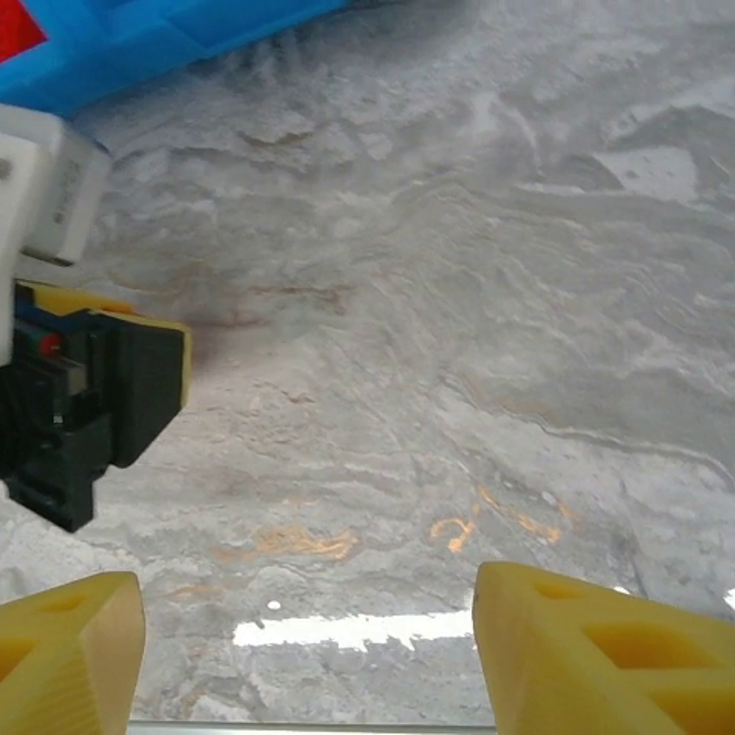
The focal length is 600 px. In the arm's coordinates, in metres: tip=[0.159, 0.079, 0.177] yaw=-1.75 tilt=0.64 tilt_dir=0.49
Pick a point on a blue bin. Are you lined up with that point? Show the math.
Blue bin: at (103, 46)
Going straight down, the gripper lands at: (479, 468)
Error right in the picture ≈ -0.144 m
Error up in the picture ≈ 0.186 m
Picture right, in the arm's axes = (cos(yaw), sin(yaw)) = (cos(-1.75), sin(-1.75)) = (-0.178, -0.984)
Picture up, in the arm's axes = (-sin(yaw), cos(yaw)) = (0.984, -0.178)
Move = error right × picture right + error up × picture up = -0.144 × (-0.178, -0.984) + 0.186 × (0.984, -0.178) = (0.209, 0.109) m
Goal = tip + move = (0.159, 0.079) + (0.209, 0.109) = (0.368, 0.188) m
Length of the move = √(0.209² + 0.109²) = 0.236 m
Lined up (within 0.02 m)? 0.236 ≥ 0.02, so no
